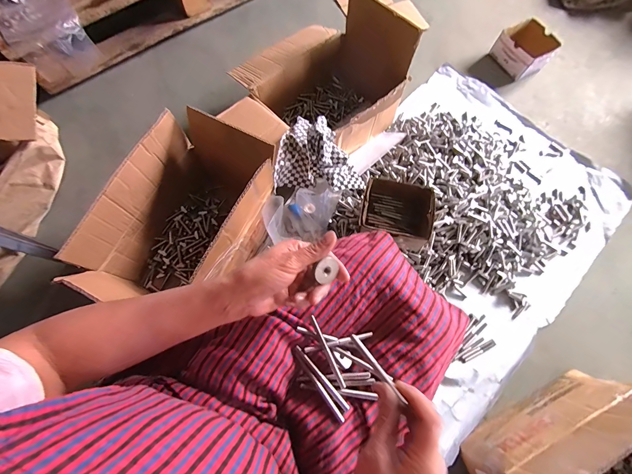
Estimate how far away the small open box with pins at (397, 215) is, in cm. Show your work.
Edge pixels: (361, 207), (433, 223)
True size ≈ 17.2 cm
Size in the image = √((433 − 361)² + (223 − 207)²) = 74 px
Focal length ≈ 300 px
Depth = focal length × true size ÷ size in the image = 300 × 17.2 ÷ 74 = 69.7 cm
